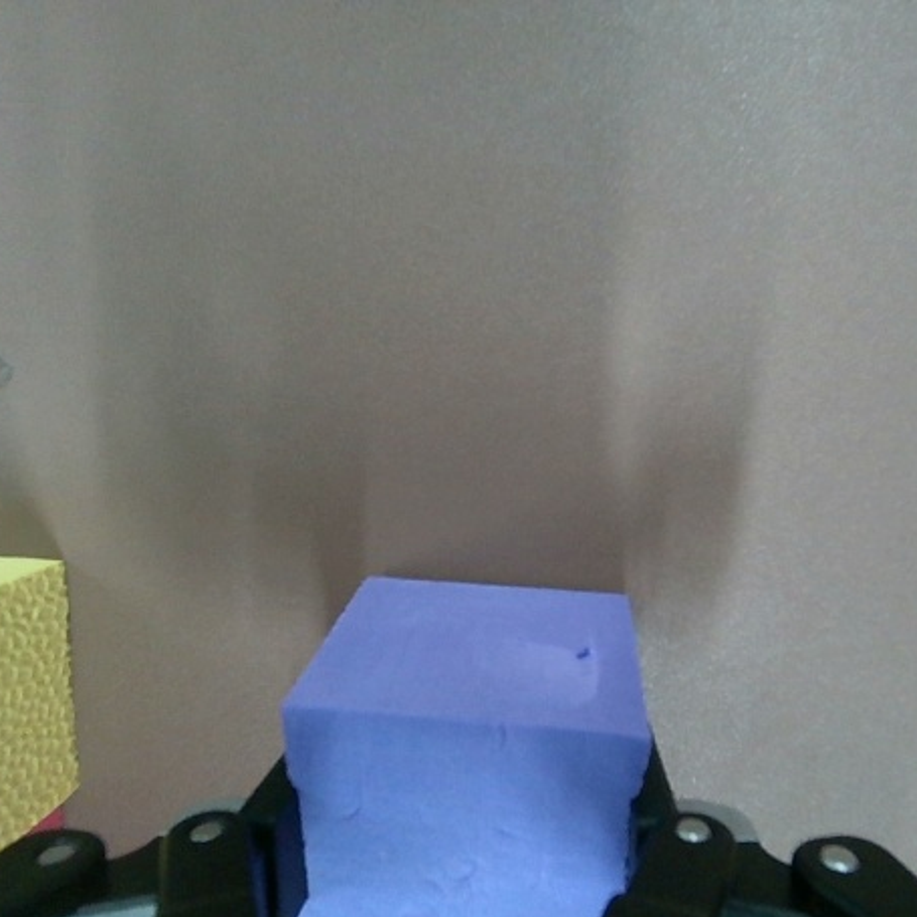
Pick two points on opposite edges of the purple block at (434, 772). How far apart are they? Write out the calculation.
Actual size ≈ 5.5 cm
Endpoints: (291, 772), (641, 772)
Apparent size = 641 − 291 = 350 px
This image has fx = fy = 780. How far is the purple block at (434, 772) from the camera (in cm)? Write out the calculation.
Depth = focal length × actual size / apparent size = 780 × 5.5 / 350 = 12.3 cm
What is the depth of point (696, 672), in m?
0.181
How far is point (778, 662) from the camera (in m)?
0.180
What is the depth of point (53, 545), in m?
0.186
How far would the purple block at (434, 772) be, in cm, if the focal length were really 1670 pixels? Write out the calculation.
Depth = focal length × actual size / apparent size = 1670 × 5.5 / 350 = 26.2 cm
